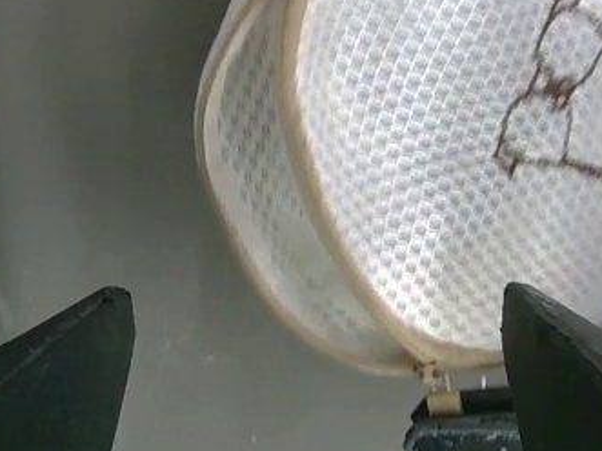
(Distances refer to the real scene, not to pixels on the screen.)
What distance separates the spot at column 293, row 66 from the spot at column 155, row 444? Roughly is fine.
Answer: 16 centimetres
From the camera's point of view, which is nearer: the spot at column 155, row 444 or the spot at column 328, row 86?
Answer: the spot at column 328, row 86
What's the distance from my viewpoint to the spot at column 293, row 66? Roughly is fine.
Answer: 17 centimetres
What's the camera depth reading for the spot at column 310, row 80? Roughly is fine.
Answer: 17 centimetres
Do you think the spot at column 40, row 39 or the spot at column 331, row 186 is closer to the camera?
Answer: the spot at column 331, row 186
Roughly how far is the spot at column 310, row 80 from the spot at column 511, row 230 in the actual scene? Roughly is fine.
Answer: 7 centimetres
